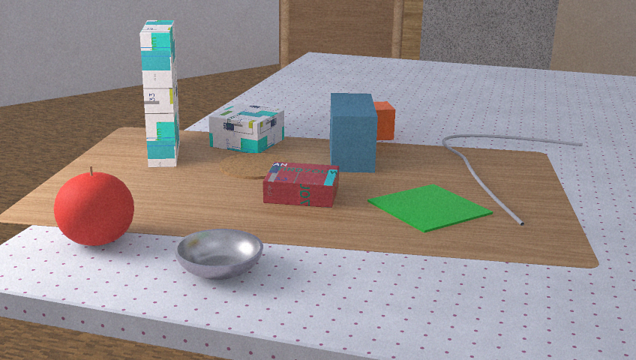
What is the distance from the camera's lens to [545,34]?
2237 mm

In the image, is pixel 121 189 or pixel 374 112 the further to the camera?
pixel 374 112

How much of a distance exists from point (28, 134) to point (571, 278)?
3.311m

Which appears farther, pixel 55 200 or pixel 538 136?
pixel 538 136

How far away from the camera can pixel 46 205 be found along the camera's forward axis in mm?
863

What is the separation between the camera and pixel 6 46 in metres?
3.973

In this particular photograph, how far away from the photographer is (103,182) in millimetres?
742

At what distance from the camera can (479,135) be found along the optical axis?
114.8cm

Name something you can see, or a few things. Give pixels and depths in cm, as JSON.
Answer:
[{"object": "bowl", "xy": [218, 253], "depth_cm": 74.5}]

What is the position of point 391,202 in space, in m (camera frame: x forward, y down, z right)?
(0.886, 0.026, 0.088)

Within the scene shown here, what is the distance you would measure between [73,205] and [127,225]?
2.28 inches

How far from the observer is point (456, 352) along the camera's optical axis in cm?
59.8

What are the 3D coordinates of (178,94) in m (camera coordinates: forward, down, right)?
(4.364, -0.499, -0.816)

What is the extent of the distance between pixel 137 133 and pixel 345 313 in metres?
0.597

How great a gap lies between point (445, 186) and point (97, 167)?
45.6cm

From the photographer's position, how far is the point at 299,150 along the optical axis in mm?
1072

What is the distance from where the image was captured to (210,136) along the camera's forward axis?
3.516 ft

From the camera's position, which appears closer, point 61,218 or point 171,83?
point 61,218
